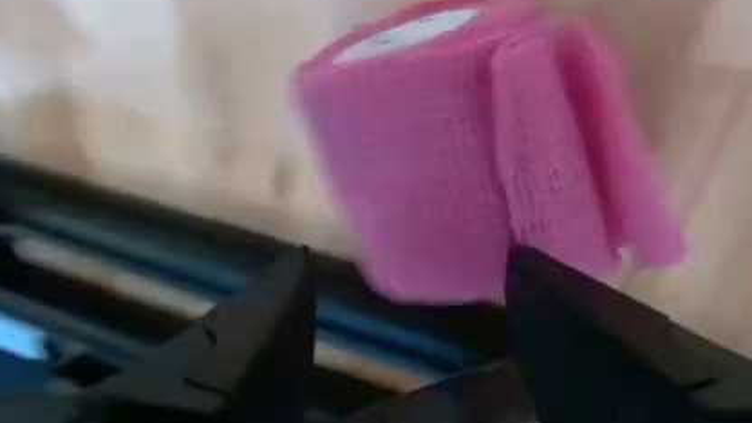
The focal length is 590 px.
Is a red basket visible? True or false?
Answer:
False
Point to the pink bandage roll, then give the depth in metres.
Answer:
(461, 149), 0.107m
